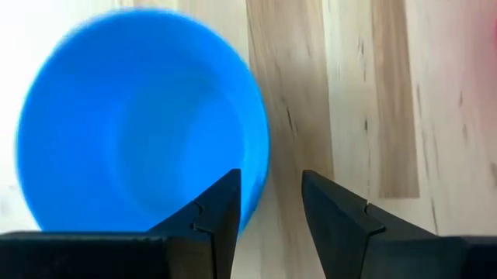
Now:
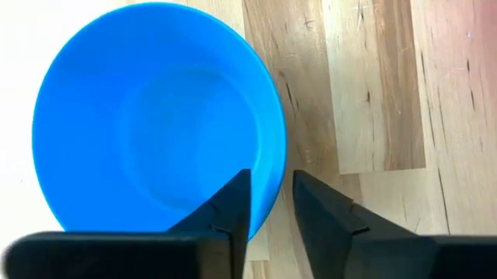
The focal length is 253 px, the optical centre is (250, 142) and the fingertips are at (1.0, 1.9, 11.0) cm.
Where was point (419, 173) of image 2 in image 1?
[413, 203]
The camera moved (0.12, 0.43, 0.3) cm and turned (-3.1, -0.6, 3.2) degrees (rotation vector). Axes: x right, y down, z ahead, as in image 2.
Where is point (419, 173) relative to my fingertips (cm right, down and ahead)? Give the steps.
Match in image 1: (413, 203)
Lens distortion: small
Without the rotation = (413, 203) rotated by (3.1, 0.6, -3.2) degrees = (418, 180)
Shift in y = 180 - 173 = 7 px, too small to triangulate
Estimated depth ≈ 14.0 cm
Right of the camera ≈ 9.5 cm
Down from the camera ≈ 1.8 cm
From the fingertips = (right, down, depth) - fingertips = (9.5, 1.8, 14.0) - (1.0, 1.9, 11.0) = (8.5, -0.1, 3.0) cm
Between the fingers? no
